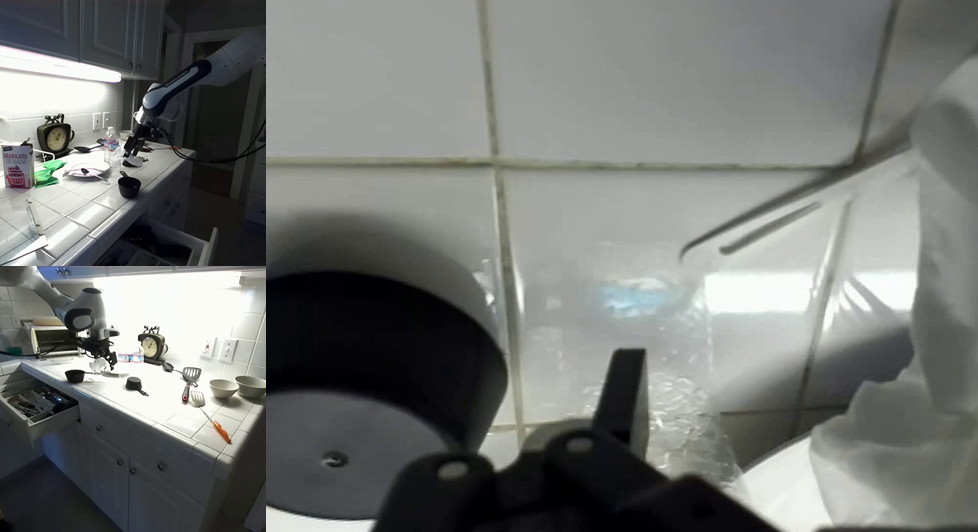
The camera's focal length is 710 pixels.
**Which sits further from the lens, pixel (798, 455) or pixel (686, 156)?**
Pixel (798, 455).

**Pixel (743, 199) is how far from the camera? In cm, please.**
23 cm.

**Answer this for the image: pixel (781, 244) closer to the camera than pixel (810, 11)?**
No.

